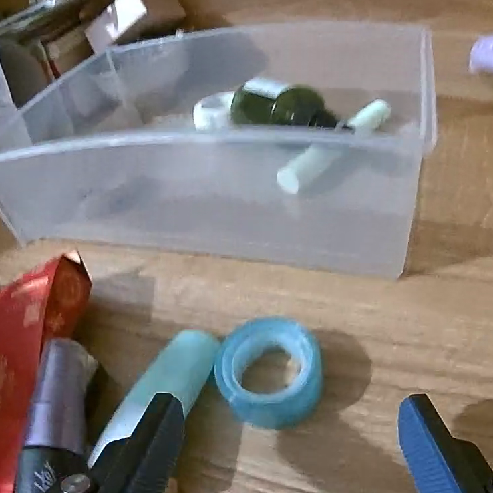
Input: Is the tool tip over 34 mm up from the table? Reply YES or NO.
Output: NO.
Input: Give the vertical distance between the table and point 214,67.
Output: About 47 mm.
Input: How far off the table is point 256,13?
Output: About 63 mm.
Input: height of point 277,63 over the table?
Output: About 46 mm.
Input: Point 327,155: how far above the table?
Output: About 65 mm.
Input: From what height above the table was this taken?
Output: About 143 mm.
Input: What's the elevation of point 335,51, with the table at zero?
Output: About 55 mm.
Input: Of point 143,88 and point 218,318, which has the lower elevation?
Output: Point 218,318.
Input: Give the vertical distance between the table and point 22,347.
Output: About 29 mm.
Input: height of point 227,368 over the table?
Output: About 15 mm.
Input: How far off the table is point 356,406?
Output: About 0 mm.
